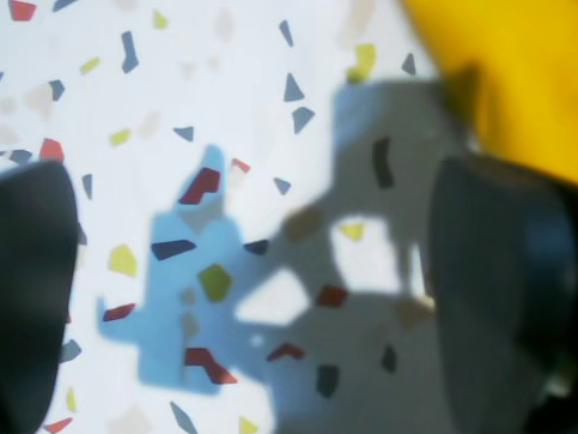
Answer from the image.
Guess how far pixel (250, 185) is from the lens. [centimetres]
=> 20.9 centimeters
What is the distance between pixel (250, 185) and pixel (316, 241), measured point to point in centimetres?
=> 2.9 centimeters
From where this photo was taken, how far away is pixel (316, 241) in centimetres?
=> 19.9 centimeters
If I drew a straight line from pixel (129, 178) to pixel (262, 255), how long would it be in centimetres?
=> 5.8 centimeters
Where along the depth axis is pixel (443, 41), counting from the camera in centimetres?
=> 18.6 centimeters
